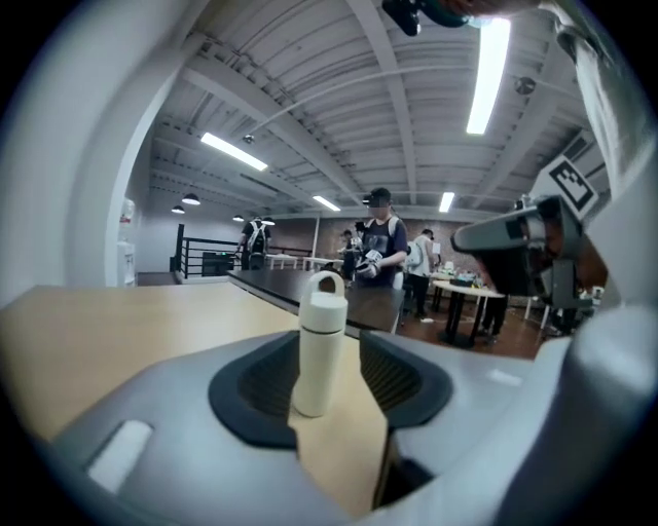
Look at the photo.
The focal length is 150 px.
**Question:** Please tell me the depth of the point at <295, 118> as seen from the camera. (in m)
**Answer:** 1.79 m

**Question:** Ranking the point at <385, 186> and the point at <253, 228> by distance from the camera, which comes out farther?
**Answer:** the point at <385, 186>

**Question:** Is the point at <388, 157> farther from the camera than the point at <440, 151>, or is it the other way around?
**Answer:** the point at <388, 157>

**Question:** Determine the distance from the point at <253, 228> to the point at <440, 151>. (in m)
**Answer:** 3.50 m

**Question:** Give me the range from the camera to the point at <385, 139>. (in m)
**Answer:** 2.08 m

**Question:** What's the camera's distance to the point at <308, 154>? (in m)
**Answer:** 2.24 m

**Question:** How far from the point at <388, 157> is the point at <308, 154>? (in m)
**Answer:** 1.50 m

**Question:** Report the point-to-point distance between the point at <295, 118> and the point at <385, 186>. (in m)
**Answer:** 2.79 m

